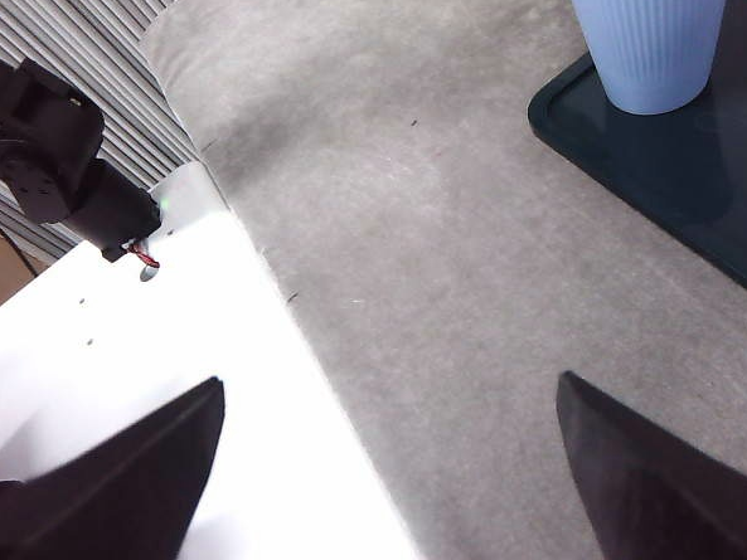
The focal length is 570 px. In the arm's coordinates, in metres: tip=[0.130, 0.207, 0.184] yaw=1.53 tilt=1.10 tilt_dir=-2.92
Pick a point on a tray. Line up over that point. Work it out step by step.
Tray: at (698, 166)
Where the gripper would land: (566, 547)
Gap right in the picture ≈ 0.104 m
Gap up in the picture ≈ 0.172 m
Picture right, in the arm's axes = (cos(yaw), sin(yaw)) = (cos(1.53), sin(1.53)) = (0.041, 0.999)
Picture up, in the arm's axes = (-sin(yaw), cos(yaw)) = (-0.999, 0.041)
Move = gap right × picture right + gap up × picture up = 0.104 × (0.041, 0.999) + 0.172 × (-0.999, 0.041) = (-0.168, 0.111) m
New position = tip + move = (0.130, 0.207) + (-0.168, 0.111) = (-0.038, 0.318) m
Length of the move = √((-0.168)² + 0.111²) = 0.201 m
Lined up to begin with (within 0.02 m)? 0.201 ≥ 0.02, so no
